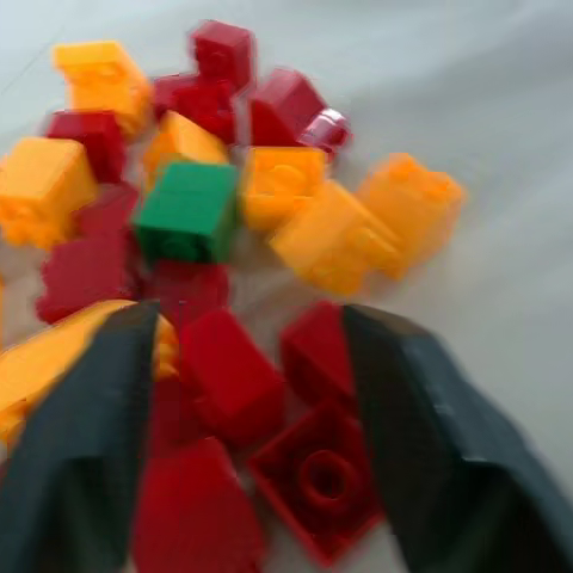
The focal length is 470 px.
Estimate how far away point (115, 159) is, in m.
0.214
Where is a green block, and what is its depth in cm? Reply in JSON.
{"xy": [186, 217], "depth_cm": 16.0}
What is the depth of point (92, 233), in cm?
18.1
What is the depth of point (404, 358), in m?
0.074
